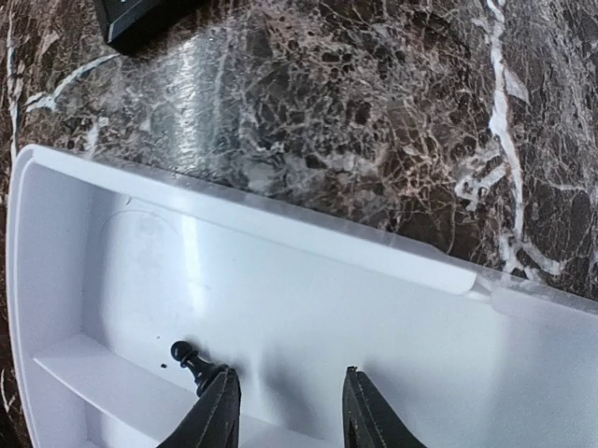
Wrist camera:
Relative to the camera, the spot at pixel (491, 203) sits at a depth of 4 inches.
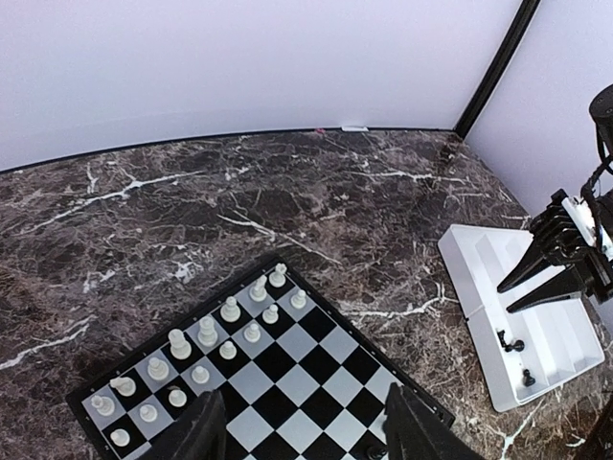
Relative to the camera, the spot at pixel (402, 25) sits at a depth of 20 inches.
